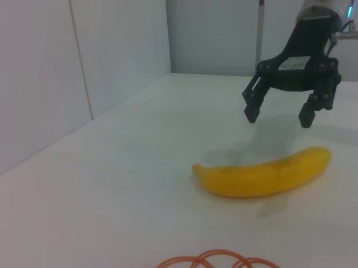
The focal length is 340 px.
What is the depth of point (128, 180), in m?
0.45
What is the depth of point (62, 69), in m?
0.56
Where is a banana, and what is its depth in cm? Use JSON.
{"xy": [263, 175], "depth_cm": 39.3}
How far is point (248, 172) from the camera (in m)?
0.40
